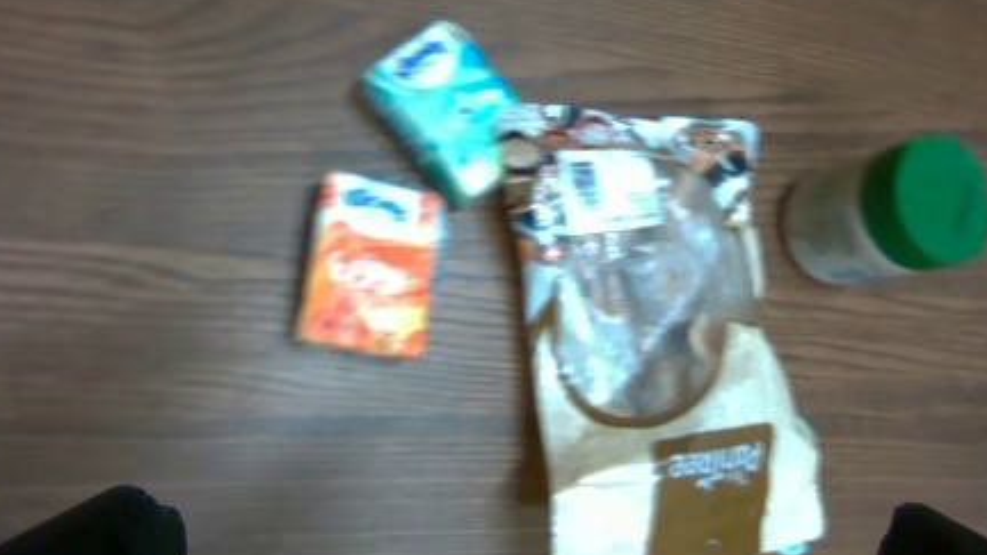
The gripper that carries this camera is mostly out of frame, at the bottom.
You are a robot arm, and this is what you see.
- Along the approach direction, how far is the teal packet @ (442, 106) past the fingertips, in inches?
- Close to 10 in.
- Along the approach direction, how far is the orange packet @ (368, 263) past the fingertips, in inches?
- Close to 8 in.
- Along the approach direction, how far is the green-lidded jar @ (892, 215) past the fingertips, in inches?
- Close to 10 in.
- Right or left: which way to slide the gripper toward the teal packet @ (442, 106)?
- Left, that's it.
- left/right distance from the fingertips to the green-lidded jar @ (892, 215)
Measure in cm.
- 18 cm right, roughly.
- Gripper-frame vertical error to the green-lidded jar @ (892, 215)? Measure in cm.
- Go 6 cm down.
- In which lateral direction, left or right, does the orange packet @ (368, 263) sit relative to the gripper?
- That's left.
